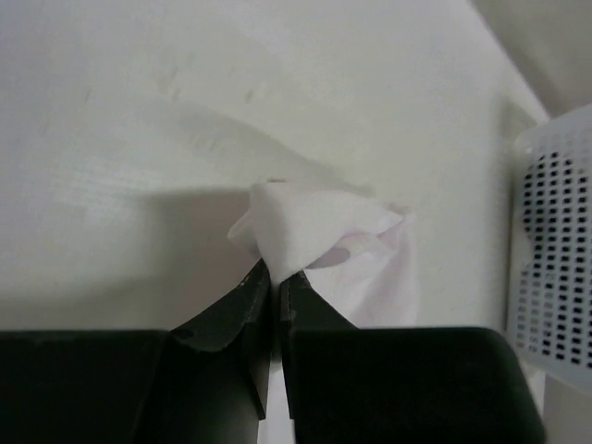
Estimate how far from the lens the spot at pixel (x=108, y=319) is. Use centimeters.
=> 14.0
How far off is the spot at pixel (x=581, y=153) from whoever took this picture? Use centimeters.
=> 37.9
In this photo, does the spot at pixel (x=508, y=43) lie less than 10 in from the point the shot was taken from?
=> No
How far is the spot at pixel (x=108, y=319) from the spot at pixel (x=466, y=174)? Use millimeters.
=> 344
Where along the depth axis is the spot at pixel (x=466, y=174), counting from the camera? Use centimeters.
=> 36.0
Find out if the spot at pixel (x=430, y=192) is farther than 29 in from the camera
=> No
